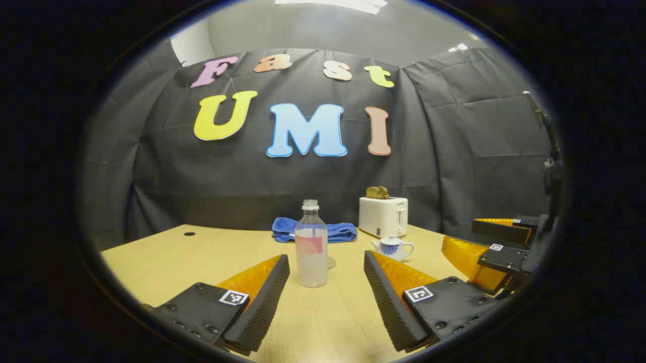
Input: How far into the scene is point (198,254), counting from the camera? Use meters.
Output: approximately 0.350 m
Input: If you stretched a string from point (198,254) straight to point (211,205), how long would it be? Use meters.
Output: approximately 0.364 m
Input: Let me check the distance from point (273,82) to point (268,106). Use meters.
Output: approximately 0.210 m
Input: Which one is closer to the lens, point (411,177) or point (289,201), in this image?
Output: point (289,201)
